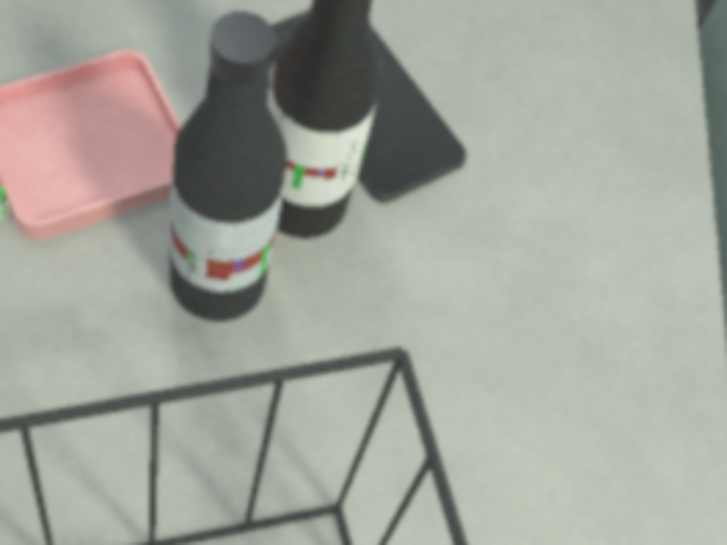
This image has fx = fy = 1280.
| viewer distance to the point at (144, 116) | 83.8 centimetres. |
| the bottle at (227, 177) observed depth | 64.8 centimetres. |
| the point at (67, 94) camera range | 83.7 centimetres. |
| real distance the bottle at (227, 177) to the point at (213, 240) | 5.6 centimetres. |
